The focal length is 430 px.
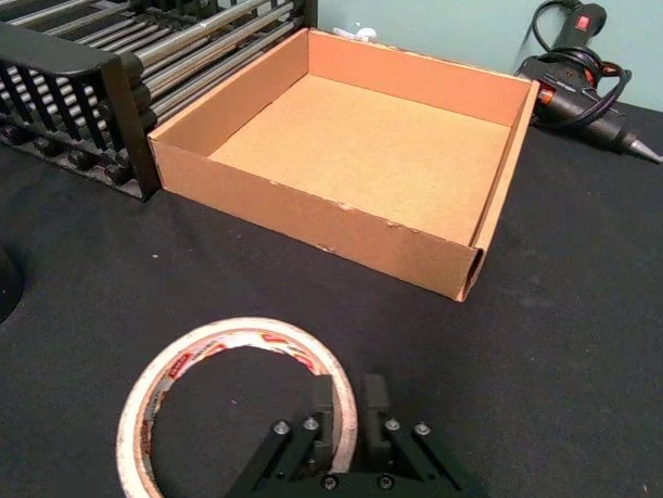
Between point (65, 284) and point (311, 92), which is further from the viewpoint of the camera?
point (311, 92)

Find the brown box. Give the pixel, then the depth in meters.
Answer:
[362,149], 0.314 meters

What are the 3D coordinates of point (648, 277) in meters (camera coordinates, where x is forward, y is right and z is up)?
(0.237, 0.178, -0.016)

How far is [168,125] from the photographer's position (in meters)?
0.259

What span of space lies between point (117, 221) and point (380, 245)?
0.515ft

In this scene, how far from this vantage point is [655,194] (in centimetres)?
28.9

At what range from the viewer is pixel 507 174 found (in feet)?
0.777

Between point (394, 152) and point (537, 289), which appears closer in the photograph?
point (537, 289)

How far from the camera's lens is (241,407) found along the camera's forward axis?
17.9 cm

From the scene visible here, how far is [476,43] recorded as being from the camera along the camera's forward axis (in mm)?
422

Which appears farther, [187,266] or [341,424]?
[187,266]

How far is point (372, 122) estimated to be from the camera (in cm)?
34.1

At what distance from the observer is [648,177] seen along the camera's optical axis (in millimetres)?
303

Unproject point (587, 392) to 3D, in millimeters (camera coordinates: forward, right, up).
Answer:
(188, 115, -64)

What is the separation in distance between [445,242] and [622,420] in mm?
107

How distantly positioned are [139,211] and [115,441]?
141mm

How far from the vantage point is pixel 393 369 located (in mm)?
193

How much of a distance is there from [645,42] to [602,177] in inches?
6.09
